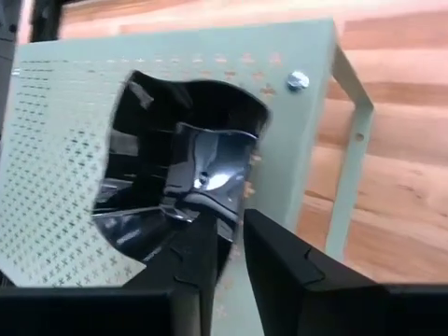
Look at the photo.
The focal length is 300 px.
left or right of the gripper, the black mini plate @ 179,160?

left

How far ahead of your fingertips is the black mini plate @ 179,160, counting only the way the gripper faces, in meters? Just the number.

0.036

